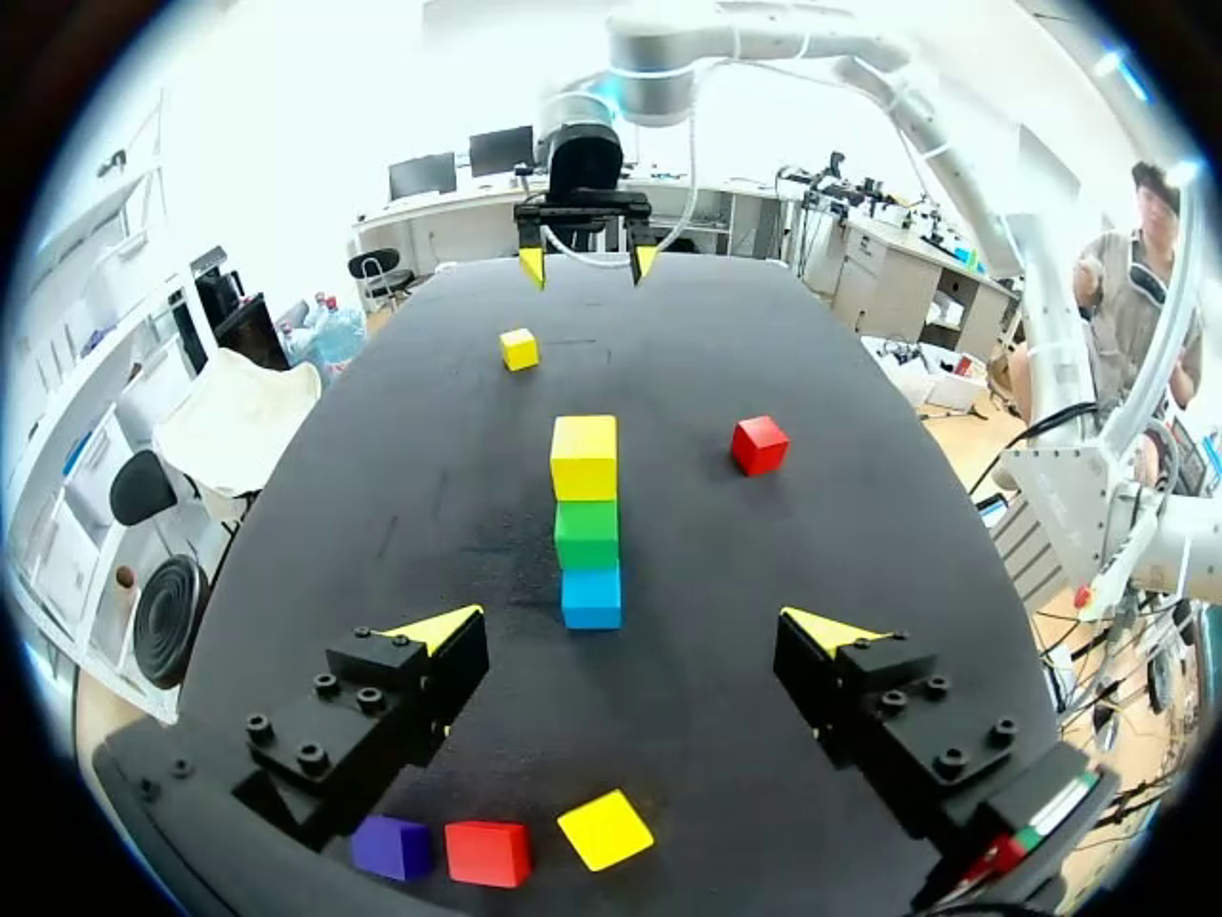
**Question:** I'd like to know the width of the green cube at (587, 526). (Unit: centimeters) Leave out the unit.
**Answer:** 3.1

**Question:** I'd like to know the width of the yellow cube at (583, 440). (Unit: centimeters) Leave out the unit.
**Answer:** 3.0

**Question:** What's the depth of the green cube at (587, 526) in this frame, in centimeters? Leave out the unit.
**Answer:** 19.5

